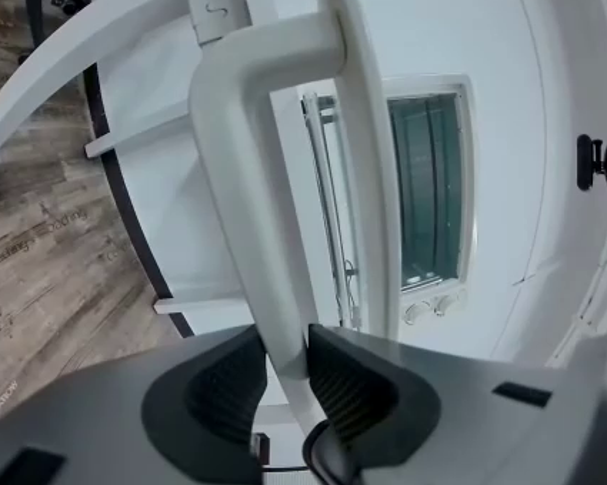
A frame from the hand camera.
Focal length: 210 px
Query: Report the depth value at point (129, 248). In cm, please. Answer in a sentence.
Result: From the lens, point (129, 248) is about 74cm away.
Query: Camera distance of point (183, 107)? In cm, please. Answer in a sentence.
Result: From the lens, point (183, 107) is about 53cm away.
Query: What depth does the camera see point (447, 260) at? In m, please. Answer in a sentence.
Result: Looking through the camera, point (447, 260) is about 0.37m away.
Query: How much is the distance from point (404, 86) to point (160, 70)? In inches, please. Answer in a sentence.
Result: Going straight from point (404, 86) to point (160, 70) covers 30in.
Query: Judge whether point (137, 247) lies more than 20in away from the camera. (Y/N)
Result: Y
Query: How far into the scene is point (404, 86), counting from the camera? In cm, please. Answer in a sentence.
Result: From the viewpoint of this photo, point (404, 86) is 23cm away.
